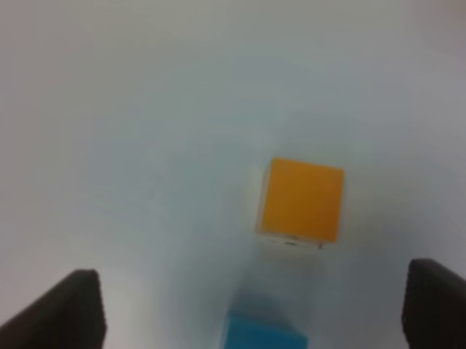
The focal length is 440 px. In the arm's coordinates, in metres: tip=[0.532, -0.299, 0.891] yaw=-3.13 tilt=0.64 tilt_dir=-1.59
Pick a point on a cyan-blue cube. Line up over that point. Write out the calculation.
Cyan-blue cube: pixel (263, 336)
Spot straight below the gripper: (234, 288)
Error right in the image ≈ 0.013 m
Error up in the image ≈ -0.023 m
Image right, in the arm's axes = (cos(yaw), sin(yaw)) = (cos(-3.13), sin(-3.13)) = (-1.000, -0.012)
Image up, in the arm's axes = (-sin(yaw), cos(yaw)) = (0.012, -1.000)
Move = error right · image right + error up · image up = 0.013 · (-1.000, -0.012) + (-0.023) · (0.012, -1.000) = (-0.013, 0.023) m
Target = tip + move = (0.532, -0.299) + (-0.013, 0.023) = (0.519, -0.276) m
Length of the move = √((-0.013)² + 0.023²) = 0.026 m
Lined up already (within 0.02 m)? 0.026 ≥ 0.02, so no
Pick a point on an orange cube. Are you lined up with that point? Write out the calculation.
Orange cube: pixel (303, 200)
Spot straight below the gripper: (234, 288)
Error right in the image ≈ 0.036 m
Error up in the image ≈ 0.045 m
Image right, in the arm's axes = (cos(yaw), sin(yaw)) = (cos(-3.13), sin(-3.13)) = (-1.000, -0.012)
Image up, in the arm's axes = (-sin(yaw), cos(yaw)) = (0.012, -1.000)
Move = error right · image right + error up · image up = 0.036 · (-1.000, -0.012) + 0.045 · (0.012, -1.000) = (-0.035, -0.045) m
Target = tip + move = (0.532, -0.299) + (-0.035, -0.045) = (0.497, -0.344) m
Length of the move = √((-0.035)² + (-0.045)²) = 0.057 m
Lined up (within 0.02 m)? 0.057 ≥ 0.02, so no
